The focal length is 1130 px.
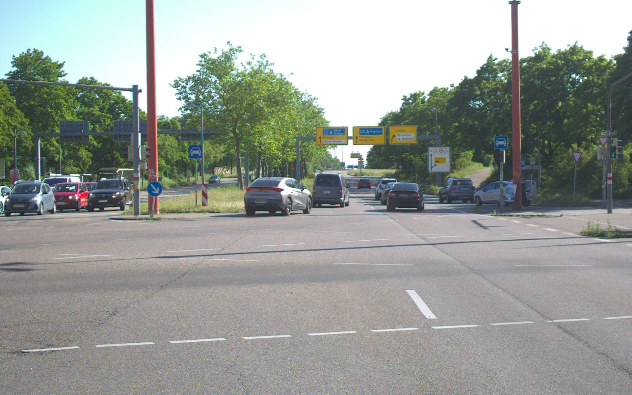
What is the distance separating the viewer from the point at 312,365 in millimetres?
9595

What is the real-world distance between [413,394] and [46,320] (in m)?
5.54

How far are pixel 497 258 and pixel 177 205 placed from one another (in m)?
29.8

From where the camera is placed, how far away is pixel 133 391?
828 centimetres

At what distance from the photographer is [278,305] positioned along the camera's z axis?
13.8 m

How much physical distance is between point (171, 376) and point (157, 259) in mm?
12357

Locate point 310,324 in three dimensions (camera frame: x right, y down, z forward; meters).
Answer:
(-0.03, 1.40, 12.13)

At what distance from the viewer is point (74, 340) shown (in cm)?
1100

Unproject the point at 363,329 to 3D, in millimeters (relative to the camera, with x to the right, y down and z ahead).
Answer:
(517, 1412, 11808)

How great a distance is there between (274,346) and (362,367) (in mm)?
1367

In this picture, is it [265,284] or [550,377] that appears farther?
[265,284]

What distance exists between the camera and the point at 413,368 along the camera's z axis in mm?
9454

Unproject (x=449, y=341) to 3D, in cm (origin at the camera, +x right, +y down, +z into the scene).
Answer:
(132, 143, 1098)

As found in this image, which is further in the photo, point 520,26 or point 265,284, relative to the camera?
point 520,26

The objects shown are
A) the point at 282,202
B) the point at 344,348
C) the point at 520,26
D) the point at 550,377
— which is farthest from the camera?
the point at 520,26

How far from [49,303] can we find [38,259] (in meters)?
7.58

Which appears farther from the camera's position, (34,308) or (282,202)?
(282,202)

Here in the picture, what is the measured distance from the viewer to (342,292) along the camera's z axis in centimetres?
1543

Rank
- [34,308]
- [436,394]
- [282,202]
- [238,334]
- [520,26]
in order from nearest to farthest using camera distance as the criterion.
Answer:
[436,394] → [238,334] → [34,308] → [282,202] → [520,26]

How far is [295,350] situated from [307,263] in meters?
9.80

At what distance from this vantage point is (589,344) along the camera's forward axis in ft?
35.5

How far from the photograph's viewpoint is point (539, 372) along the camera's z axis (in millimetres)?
9337

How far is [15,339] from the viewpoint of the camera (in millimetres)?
11224
